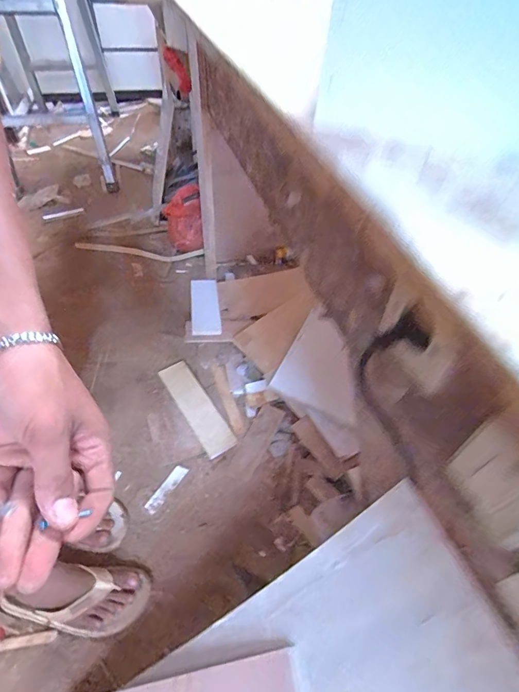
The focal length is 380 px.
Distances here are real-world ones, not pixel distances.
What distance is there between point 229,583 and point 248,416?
38.1 cm

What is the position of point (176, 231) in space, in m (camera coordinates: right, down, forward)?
(-0.306, -0.424, 1.393)

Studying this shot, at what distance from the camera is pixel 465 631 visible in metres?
0.311

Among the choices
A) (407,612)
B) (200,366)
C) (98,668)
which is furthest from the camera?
(200,366)

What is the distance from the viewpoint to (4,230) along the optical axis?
0.278 m

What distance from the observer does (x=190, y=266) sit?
1390 mm

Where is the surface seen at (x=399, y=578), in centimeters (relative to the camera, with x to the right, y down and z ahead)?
(13.9, 23.0, 37.2)

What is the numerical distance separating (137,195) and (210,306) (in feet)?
3.111

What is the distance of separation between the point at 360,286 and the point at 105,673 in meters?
0.790

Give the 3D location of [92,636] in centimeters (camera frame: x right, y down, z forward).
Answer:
(-30.8, 53.6, 69.3)

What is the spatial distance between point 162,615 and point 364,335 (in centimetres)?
68.6

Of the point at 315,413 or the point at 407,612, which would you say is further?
the point at 315,413

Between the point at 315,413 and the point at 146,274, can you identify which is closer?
the point at 315,413

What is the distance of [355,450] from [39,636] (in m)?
0.697

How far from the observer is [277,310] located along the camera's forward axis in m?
1.201

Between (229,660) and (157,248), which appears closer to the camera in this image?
(229,660)

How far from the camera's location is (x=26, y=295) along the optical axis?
0.891 feet

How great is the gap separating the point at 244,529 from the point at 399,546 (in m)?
0.523

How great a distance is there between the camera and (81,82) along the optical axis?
1.402 metres

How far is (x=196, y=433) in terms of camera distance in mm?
969

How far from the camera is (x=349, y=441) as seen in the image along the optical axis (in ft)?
2.759

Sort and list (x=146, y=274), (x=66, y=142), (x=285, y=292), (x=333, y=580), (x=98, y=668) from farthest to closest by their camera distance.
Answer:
(x=66, y=142) → (x=146, y=274) → (x=285, y=292) → (x=98, y=668) → (x=333, y=580)

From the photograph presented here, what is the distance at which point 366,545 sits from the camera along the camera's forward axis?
16.17 inches
